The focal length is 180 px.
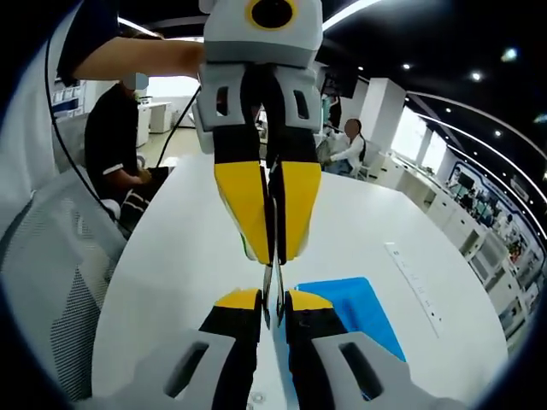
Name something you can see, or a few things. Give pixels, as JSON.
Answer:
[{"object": "tweezers", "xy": [279, 289]}]

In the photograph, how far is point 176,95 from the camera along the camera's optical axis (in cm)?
317.5

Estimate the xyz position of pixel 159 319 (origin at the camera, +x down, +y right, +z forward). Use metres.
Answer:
(0.136, -0.144, 0.161)

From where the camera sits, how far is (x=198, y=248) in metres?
0.280

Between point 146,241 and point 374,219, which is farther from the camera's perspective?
point 374,219

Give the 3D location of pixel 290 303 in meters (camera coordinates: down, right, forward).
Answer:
(0.050, 0.008, 0.087)

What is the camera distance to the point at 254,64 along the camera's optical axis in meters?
0.095

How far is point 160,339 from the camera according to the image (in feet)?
0.457

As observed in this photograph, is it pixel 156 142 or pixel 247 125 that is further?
pixel 156 142

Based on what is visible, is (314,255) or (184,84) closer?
(314,255)

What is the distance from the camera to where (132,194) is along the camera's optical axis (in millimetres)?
627

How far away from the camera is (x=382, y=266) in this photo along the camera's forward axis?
1.122 ft

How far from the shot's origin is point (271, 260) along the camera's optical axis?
0.263ft

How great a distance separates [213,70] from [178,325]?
25.8 centimetres

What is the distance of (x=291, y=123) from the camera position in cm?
9.1

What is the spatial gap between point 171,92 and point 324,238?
4674mm

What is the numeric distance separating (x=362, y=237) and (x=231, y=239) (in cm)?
32.4

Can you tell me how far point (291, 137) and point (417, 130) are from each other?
235.93 inches
